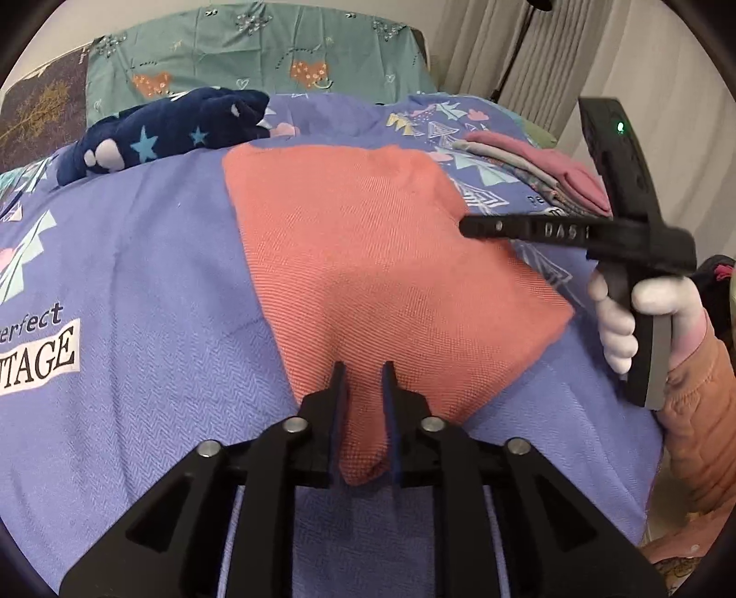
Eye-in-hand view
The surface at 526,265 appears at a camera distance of 7 inches.
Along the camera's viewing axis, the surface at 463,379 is 5 inches out.
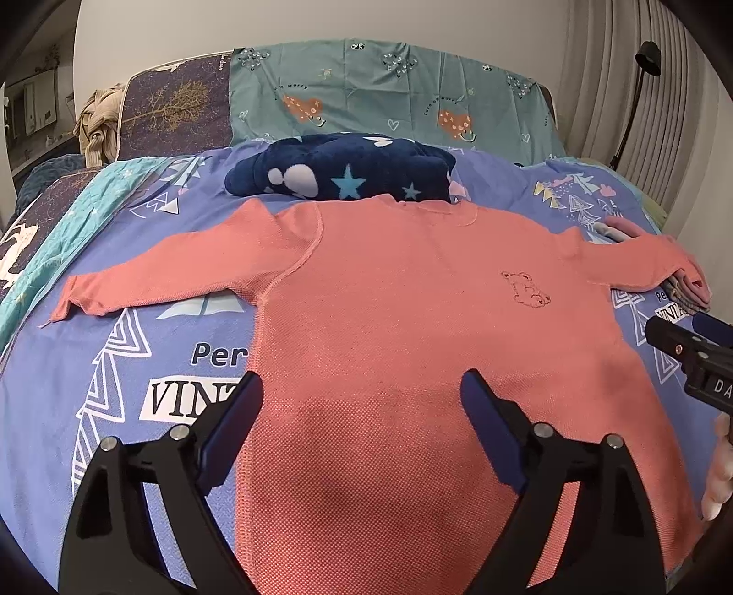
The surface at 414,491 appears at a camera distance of 5 inches.
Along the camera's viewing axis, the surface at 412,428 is 6 inches out.
